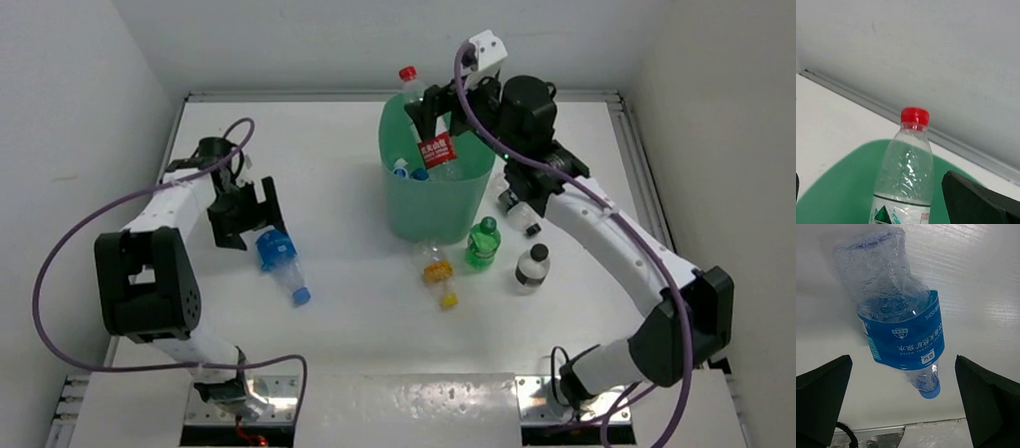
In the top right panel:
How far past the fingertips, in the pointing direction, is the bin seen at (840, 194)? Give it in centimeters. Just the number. 6.6
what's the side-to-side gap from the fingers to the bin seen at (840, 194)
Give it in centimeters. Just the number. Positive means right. -4.1
